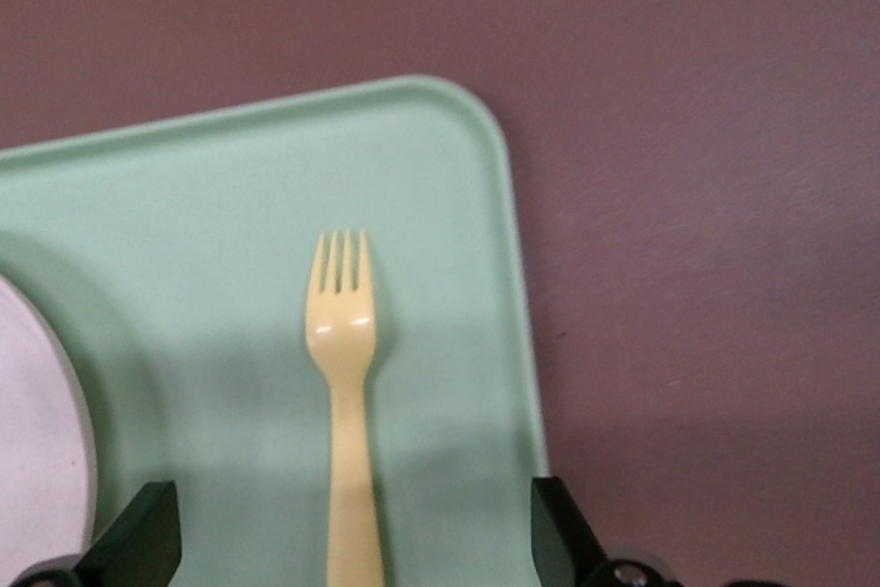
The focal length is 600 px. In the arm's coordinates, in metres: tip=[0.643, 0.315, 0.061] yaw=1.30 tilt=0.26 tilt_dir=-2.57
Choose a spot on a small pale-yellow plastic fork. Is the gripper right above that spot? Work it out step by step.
Small pale-yellow plastic fork: pixel (338, 299)
Spot straight below the gripper: (394, 444)
Error right in the image ≈ -0.018 m
Error up in the image ≈ 0.052 m
Image right, in the arm's axes = (cos(yaw), sin(yaw)) = (cos(1.30), sin(1.30)) = (0.267, 0.964)
Image up, in the arm's axes = (-sin(yaw), cos(yaw)) = (-0.964, 0.267)
Move = error right × image right + error up × image up = -0.018 × (0.267, 0.964) + 0.052 × (-0.964, 0.267) = (-0.055, -0.003) m
New position = tip + move = (0.643, 0.315) + (-0.055, -0.003) = (0.588, 0.312) m
Length of the move = √((-0.055)² + (-0.003)²) = 0.055 m
Lined up (within 0.02 m)? 0.055 ≥ 0.02, so no
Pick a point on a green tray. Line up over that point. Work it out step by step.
Green tray: pixel (160, 242)
Spot straight below the gripper: (394, 444)
Error right in the image ≈ -0.092 m
Error up in the image ≈ 0.076 m
Image right, in the arm's axes = (cos(yaw), sin(yaw)) = (cos(1.30), sin(1.30)) = (0.267, 0.964)
Image up, in the arm's axes = (-sin(yaw), cos(yaw)) = (-0.964, 0.267)
Move = error right × image right + error up × image up = -0.092 × (0.267, 0.964) + 0.076 × (-0.964, 0.267) = (-0.098, -0.068) m
New position = tip + move = (0.643, 0.315) + (-0.098, -0.068) = (0.545, 0.247) m
Length of the move = √((-0.098)² + (-0.068)²) = 0.119 m
Lined up to begin with (within 0.02 m)? 0.119 ≥ 0.02, so no
